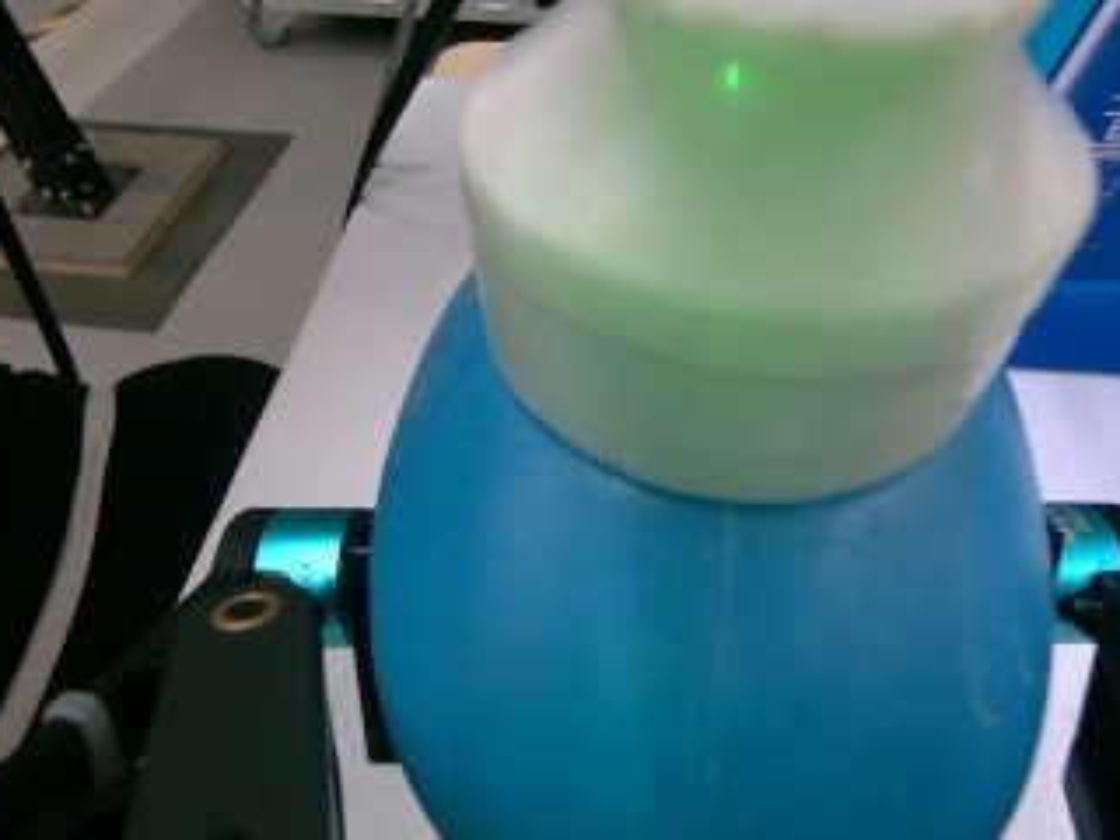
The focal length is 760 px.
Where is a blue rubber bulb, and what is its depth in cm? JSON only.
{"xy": [680, 666], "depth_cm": 6.0}
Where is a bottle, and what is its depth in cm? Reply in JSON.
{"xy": [712, 589], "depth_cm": 6.1}
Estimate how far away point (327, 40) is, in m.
1.944
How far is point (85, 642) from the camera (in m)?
0.292
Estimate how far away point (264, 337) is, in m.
1.246
